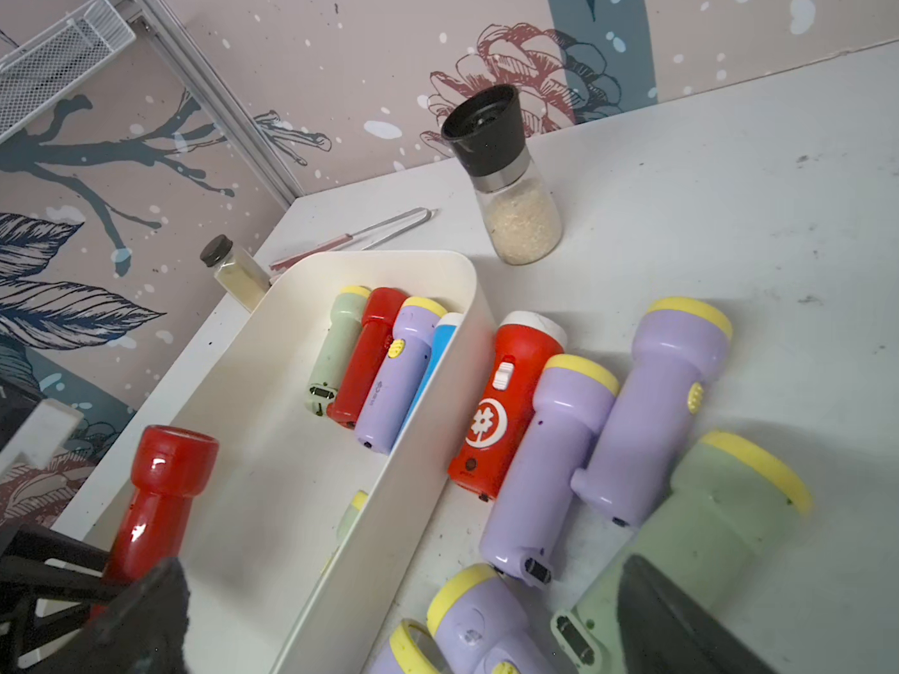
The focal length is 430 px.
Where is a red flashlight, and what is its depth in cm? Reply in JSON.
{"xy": [387, 300], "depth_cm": 39.3}
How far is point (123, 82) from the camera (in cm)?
65.2
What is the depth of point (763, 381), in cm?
24.1
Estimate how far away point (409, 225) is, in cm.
52.5
